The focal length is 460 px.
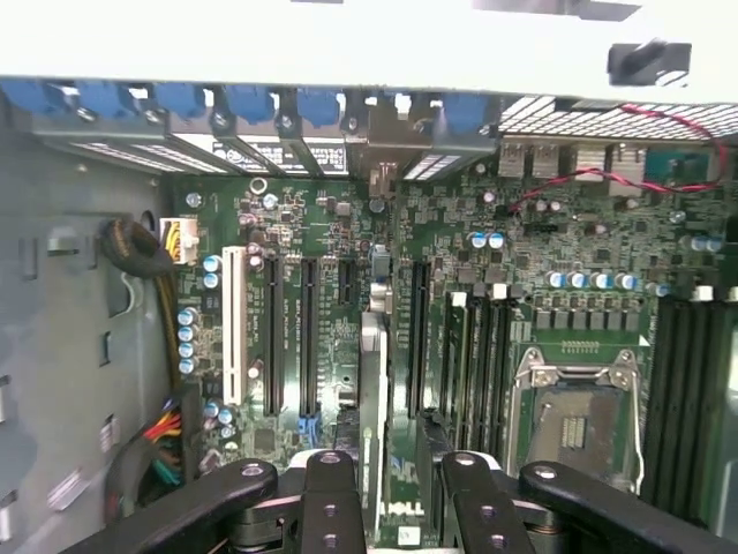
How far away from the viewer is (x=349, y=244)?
0.829ft

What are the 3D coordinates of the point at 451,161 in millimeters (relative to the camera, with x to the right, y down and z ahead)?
(31, -45, 168)

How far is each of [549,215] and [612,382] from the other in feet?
0.34

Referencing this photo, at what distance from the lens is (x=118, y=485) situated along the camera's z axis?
0.642 ft

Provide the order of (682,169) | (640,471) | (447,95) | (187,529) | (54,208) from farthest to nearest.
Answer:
(640,471), (682,169), (54,208), (447,95), (187,529)

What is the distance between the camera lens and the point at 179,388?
250 millimetres

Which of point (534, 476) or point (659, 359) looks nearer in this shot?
point (534, 476)

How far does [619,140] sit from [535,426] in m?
0.16

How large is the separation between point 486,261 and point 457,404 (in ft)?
0.28

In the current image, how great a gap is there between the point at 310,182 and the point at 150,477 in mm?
170

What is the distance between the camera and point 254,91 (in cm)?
12.4

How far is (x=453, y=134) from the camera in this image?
140mm

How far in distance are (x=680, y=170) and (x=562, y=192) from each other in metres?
0.07

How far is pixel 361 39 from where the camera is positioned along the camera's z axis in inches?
3.83

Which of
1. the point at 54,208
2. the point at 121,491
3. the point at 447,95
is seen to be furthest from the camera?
the point at 121,491

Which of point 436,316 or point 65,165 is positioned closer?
point 65,165

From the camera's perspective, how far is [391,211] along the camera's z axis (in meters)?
0.25

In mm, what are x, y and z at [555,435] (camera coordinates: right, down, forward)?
(111, 91, 267)

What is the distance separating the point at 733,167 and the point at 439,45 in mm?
242

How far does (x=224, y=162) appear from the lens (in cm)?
19.7

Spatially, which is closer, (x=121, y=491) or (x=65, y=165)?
(x=65, y=165)

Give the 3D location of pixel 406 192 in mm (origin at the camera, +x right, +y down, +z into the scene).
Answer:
(21, -50, 251)

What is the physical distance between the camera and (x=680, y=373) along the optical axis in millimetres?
265
